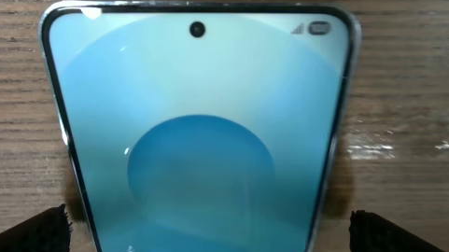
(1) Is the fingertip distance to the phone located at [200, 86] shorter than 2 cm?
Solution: no
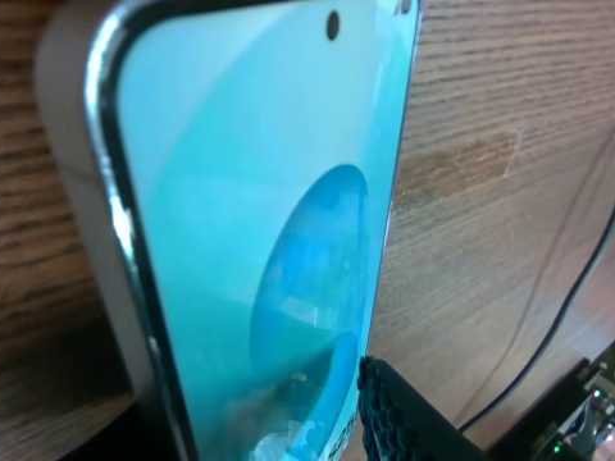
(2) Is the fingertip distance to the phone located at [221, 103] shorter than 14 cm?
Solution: yes
